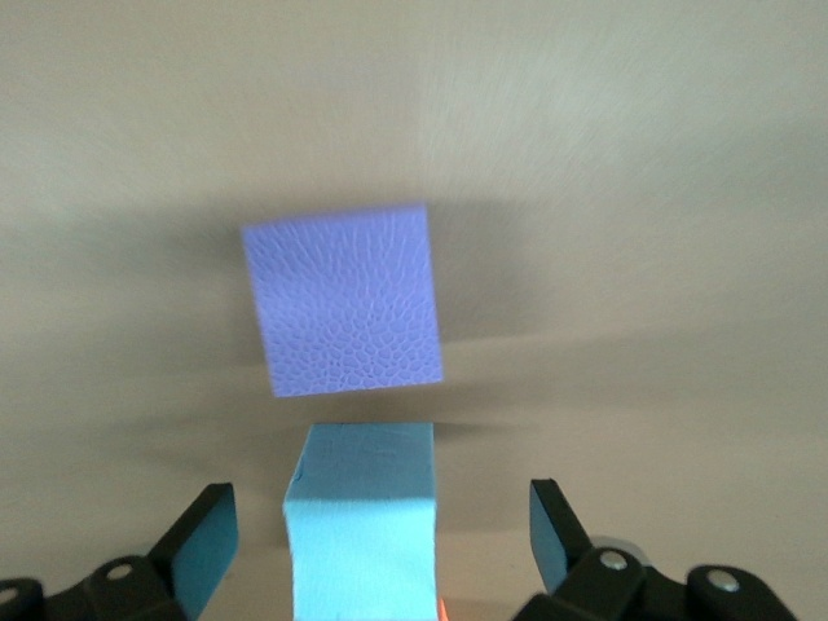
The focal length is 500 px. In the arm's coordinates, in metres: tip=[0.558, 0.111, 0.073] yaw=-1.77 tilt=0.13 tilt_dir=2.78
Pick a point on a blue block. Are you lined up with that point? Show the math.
Blue block: pixel (362, 518)
Spot straight below the gripper: (395, 400)
Offset right in the image ≈ -0.008 m
Offset up in the image ≈ -0.015 m
Image right, in the arm's axes = (cos(yaw), sin(yaw)) = (cos(-1.77), sin(-1.77)) = (-0.198, -0.980)
Image up, in the arm's axes = (-sin(yaw), cos(yaw)) = (0.980, -0.198)
Move = offset right × image right + offset up × image up = -0.008 × (-0.198, -0.980) + (-0.015) × (0.980, -0.198) = (-0.013, 0.011) m
New position = tip + move = (0.558, 0.111) + (-0.013, 0.011) = (0.545, 0.122) m
Distance to move = √((-0.013)² + 0.011²) = 0.017 m
Lined up (within 0.02 m)? 0.017 < 0.02, so yes
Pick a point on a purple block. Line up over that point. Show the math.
Purple block: pixel (344, 300)
Spot straight below the gripper: (395, 400)
Offset right in the image ≈ -0.011 m
Offset up in the image ≈ 0.062 m
Image right, in the arm's axes = (cos(yaw), sin(yaw)) = (cos(-1.77), sin(-1.77)) = (-0.198, -0.980)
Image up, in the arm's axes = (-sin(yaw), cos(yaw)) = (0.980, -0.198)
Move = offset right × image right + offset up × image up = -0.011 × (-0.198, -0.980) + 0.062 × (0.980, -0.198) = (0.063, -0.001) m
New position = tip + move = (0.558, 0.111) + (0.063, -0.001) = (0.621, 0.110) m
Distance to move = √(0.063² + (-0.001)²) = 0.063 m
Already lined up (within 0.02 m)? 0.063 ≥ 0.02, so no
